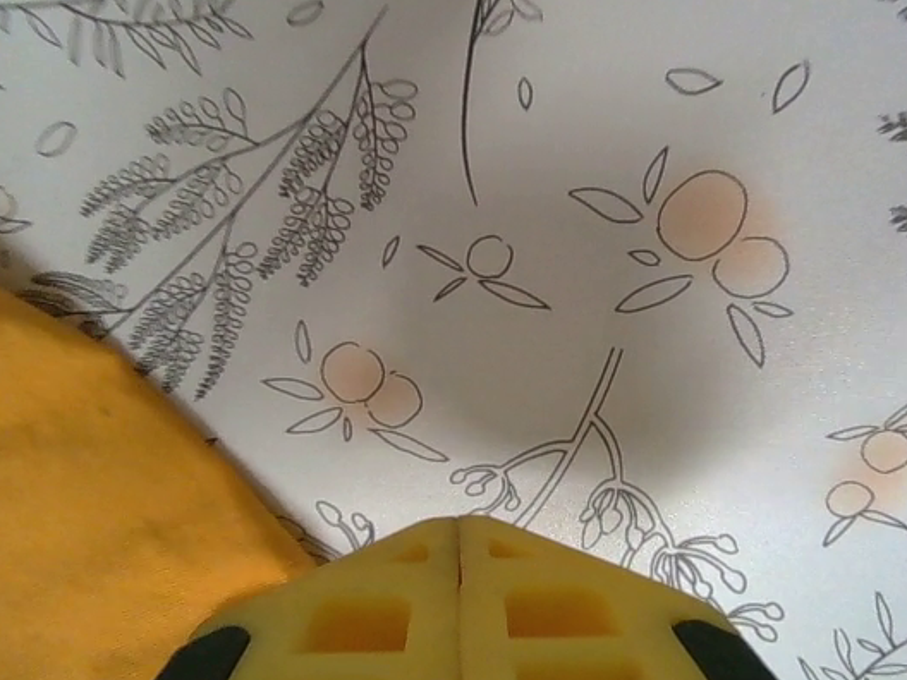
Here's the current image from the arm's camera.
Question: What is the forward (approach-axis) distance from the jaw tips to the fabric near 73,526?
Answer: About 0.008 meters.

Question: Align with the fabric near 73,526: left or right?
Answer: The answer is left.

